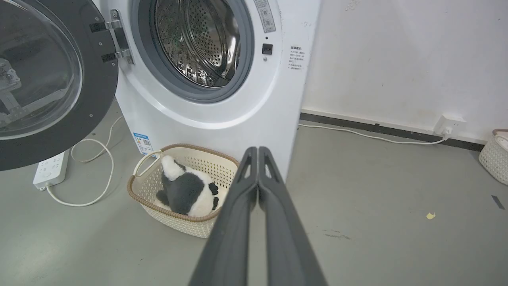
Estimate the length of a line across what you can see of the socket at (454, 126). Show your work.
Actual span: about 12.0 cm
Endpoints: (436, 123), (464, 128)
Span in the image = sqrt((464 - 436)^2 + (128 - 123)^2) = 28 px
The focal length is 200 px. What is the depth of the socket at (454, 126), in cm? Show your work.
Distance from the camera = focal length * actual span / span in the image = 200 * 12.0 / 28 = 85.7 cm
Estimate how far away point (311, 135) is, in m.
1.007
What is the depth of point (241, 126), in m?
0.562
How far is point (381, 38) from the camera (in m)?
0.778
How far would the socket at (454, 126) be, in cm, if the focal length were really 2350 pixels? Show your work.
Distance from the camera = focal length * actual span / span in the image = 2350 * 12.0 / 28 = 1007.1 cm
